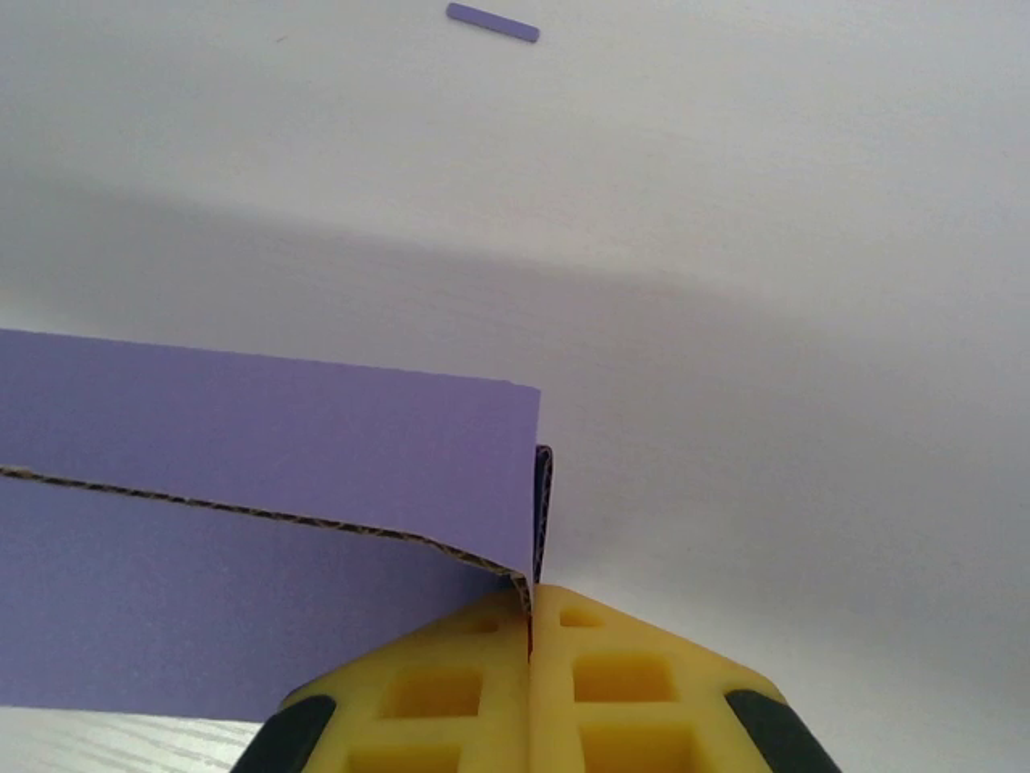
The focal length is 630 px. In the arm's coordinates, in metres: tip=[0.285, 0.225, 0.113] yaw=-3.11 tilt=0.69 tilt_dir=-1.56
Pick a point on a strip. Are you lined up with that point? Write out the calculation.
Strip: at (491, 24)
Spot straight below the gripper: (520, 579)
Error right in the image ≈ -0.009 m
Error up in the image ≈ 0.196 m
Image right, in the arm's axes = (cos(yaw), sin(yaw)) = (cos(-3.11), sin(-3.11)) = (-1.000, -0.032)
Image up, in the arm's axes = (-sin(yaw), cos(yaw)) = (0.032, -1.000)
Move = error right × image right + error up × image up = -0.009 × (-1.000, -0.032) + 0.196 × (0.032, -1.000) = (0.015, -0.196) m
Goal = tip + move = (0.285, 0.225) + (0.015, -0.196) = (0.300, 0.029) m
Distance to move = √(0.015² + (-0.196)²) = 0.197 m
Lined up (within 0.02 m)? 0.197 ≥ 0.02, so no
